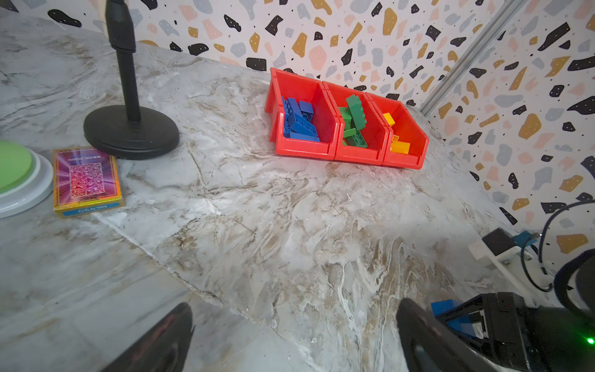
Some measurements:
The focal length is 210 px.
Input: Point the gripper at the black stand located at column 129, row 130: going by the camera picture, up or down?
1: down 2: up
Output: 2: up
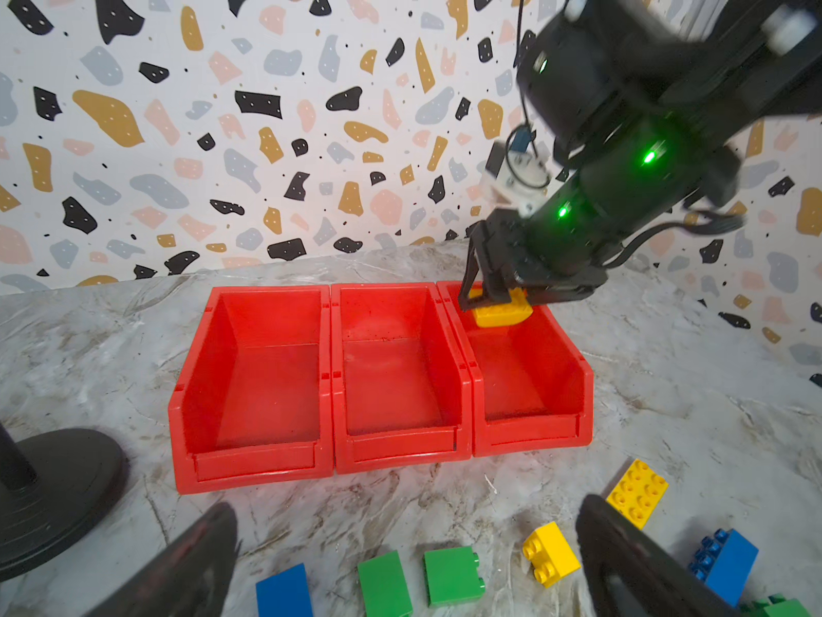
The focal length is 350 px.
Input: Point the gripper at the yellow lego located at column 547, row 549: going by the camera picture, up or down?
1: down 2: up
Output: 1: down
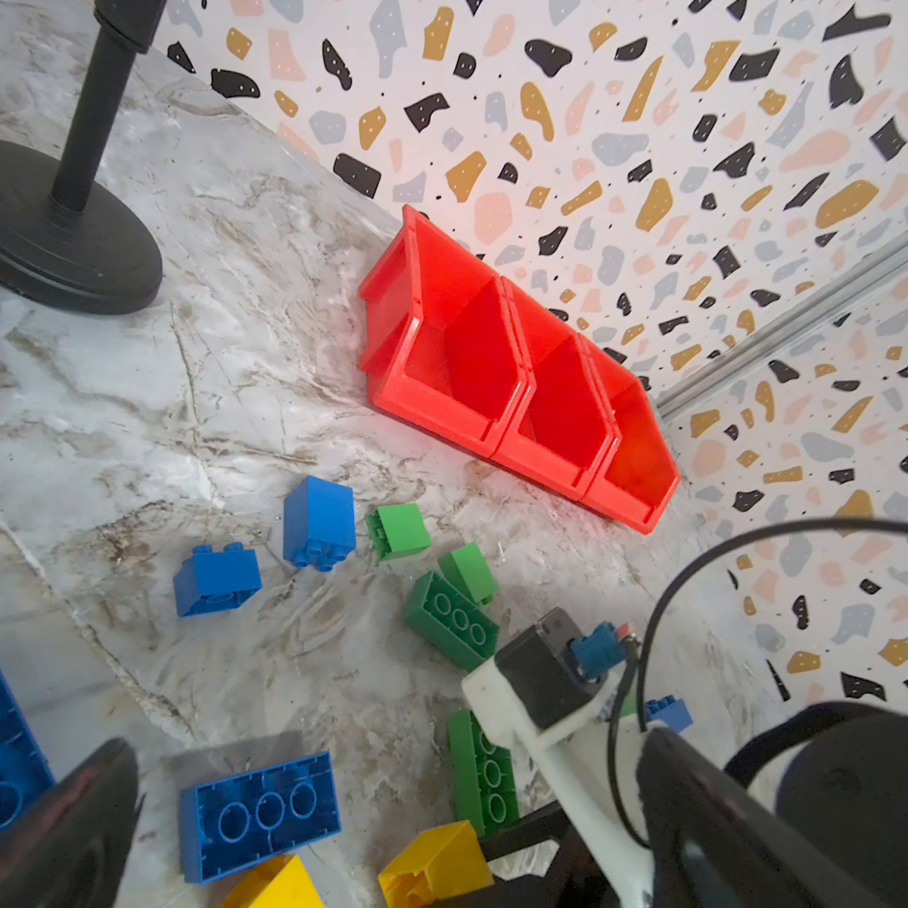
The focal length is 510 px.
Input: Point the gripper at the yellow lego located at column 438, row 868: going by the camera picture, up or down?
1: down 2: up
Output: 1: down
